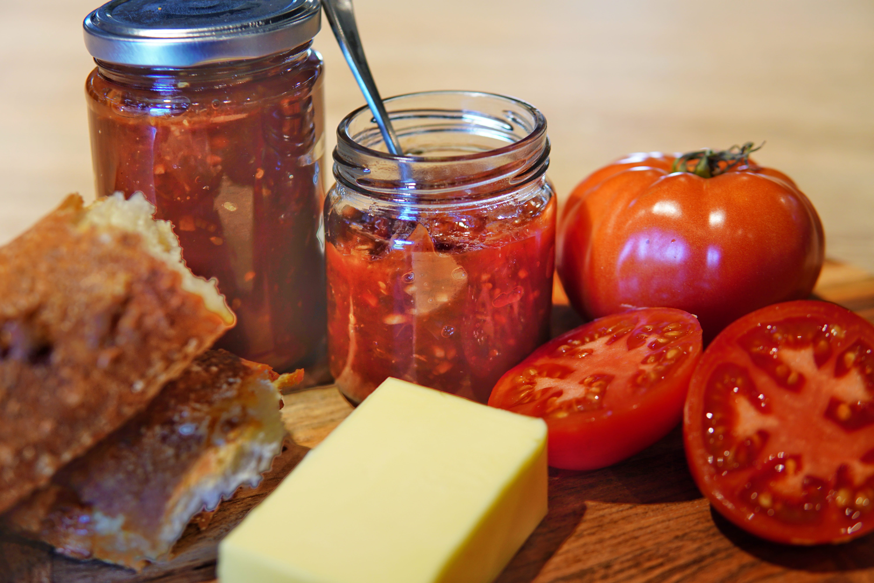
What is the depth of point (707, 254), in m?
0.762
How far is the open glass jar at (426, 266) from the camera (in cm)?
73.9
